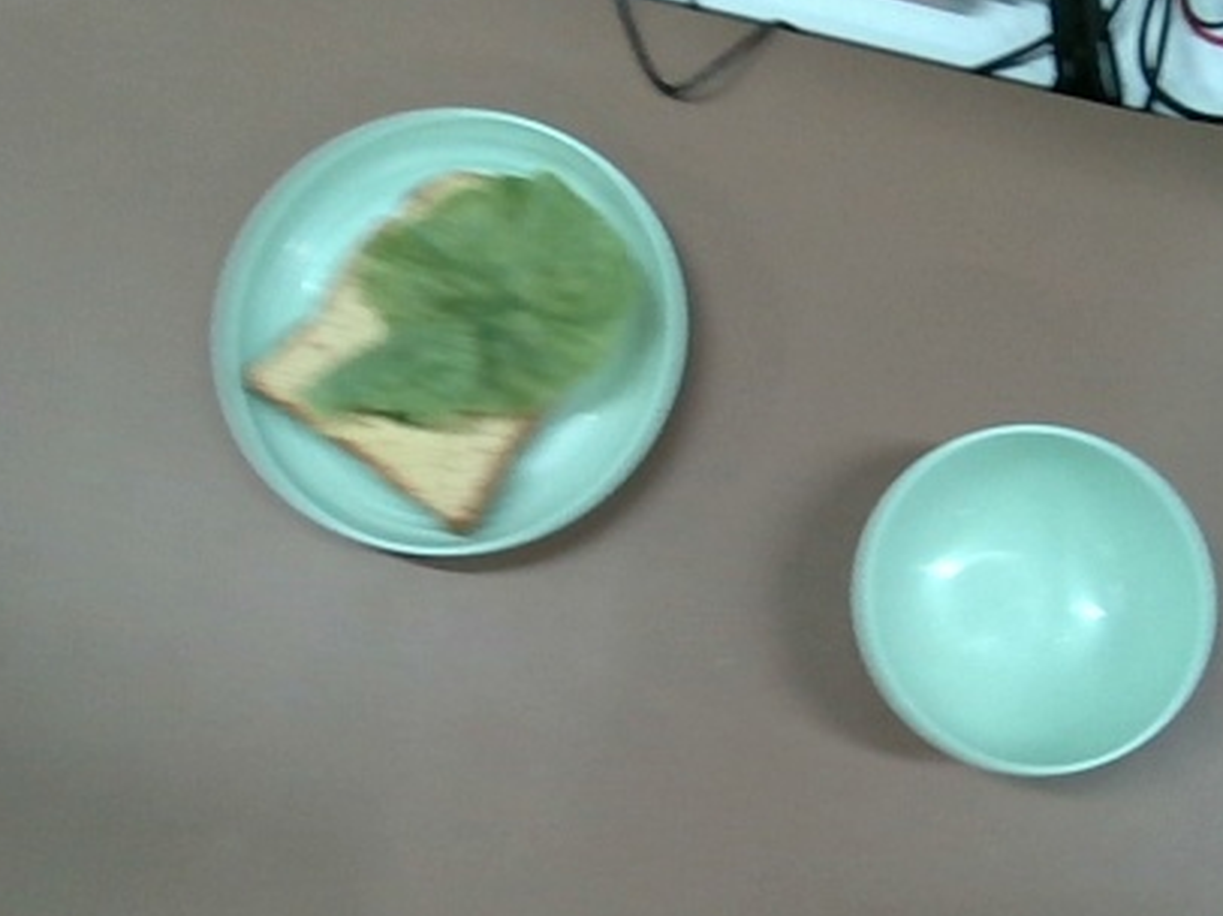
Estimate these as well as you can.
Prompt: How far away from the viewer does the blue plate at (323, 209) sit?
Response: It's 50.8 centimeters away.

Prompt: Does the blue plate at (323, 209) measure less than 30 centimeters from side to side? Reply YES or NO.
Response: YES

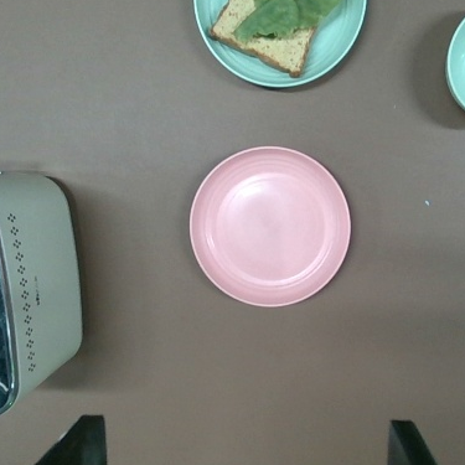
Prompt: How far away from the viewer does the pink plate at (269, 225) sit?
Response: It's 61.2 centimeters away.

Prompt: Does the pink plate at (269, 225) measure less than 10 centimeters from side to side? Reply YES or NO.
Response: NO

